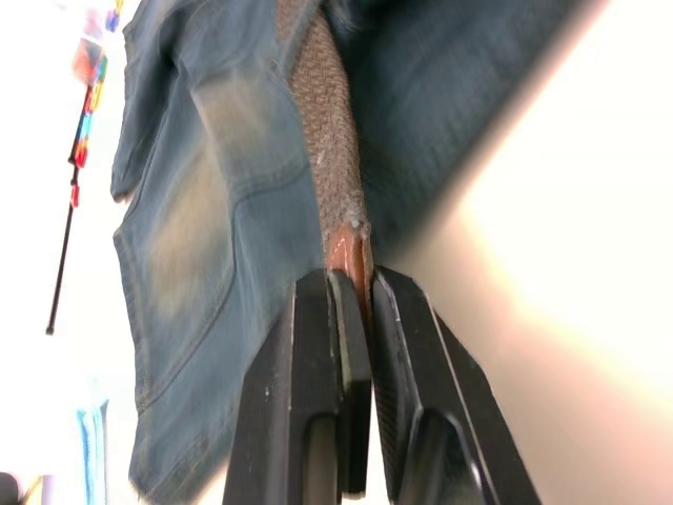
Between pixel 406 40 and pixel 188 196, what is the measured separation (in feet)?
0.63

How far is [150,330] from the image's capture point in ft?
0.95

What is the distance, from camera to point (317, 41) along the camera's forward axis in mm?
141

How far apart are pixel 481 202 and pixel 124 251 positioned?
0.35 metres

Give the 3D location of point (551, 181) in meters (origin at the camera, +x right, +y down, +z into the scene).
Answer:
(0.061, -0.020, 0.116)

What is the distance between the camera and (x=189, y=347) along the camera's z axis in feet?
0.76

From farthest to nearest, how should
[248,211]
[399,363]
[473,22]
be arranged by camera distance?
1. [248,211]
2. [473,22]
3. [399,363]

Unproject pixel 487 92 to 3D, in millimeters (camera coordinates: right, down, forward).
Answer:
(47, -49, 126)

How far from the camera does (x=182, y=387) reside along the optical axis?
9.09 inches

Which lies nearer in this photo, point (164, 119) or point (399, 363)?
point (399, 363)

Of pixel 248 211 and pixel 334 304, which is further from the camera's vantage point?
pixel 248 211

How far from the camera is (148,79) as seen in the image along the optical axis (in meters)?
0.33

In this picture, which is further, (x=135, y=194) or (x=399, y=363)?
(x=135, y=194)

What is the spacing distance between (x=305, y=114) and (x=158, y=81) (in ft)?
0.82

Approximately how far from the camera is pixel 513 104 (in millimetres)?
126

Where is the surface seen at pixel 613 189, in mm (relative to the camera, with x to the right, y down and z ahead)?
(71, -16, 105)

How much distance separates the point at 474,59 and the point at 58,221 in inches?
27.25

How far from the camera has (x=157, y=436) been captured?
24.0cm

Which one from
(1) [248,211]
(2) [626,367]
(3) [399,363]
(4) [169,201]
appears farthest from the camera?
(4) [169,201]

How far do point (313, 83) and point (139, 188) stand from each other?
294 mm

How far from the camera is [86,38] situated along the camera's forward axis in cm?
73.3

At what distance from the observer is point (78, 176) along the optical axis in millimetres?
662

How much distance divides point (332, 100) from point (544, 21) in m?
0.07
